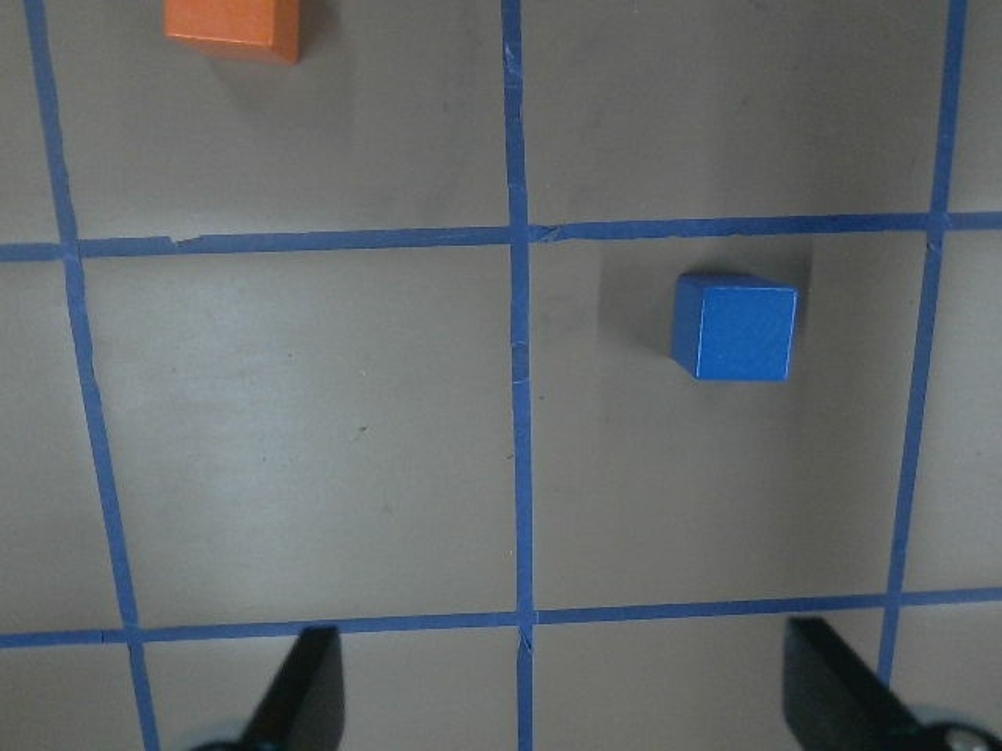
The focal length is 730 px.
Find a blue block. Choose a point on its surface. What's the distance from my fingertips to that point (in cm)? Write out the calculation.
Where the fingertips would meet: pixel (557, 637), depth ~ 16.0 cm
Blue block: pixel (731, 335), depth ~ 37.0 cm
Ahead = object depth - fingertip depth = 37.0 - 16.0 = 21.0 cm
Right of the fingertips ~ 10.4 cm
Down from the fingertips ~ -7.8 cm
Straight-line distance = sqrt(ahead**2 + right**2 + down**2) = sqrt(21.0**2 + 10.4**2 + (-7.8)**2) = 24.7 cm
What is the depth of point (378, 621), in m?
0.458
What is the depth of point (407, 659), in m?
0.464
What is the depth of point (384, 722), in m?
0.475
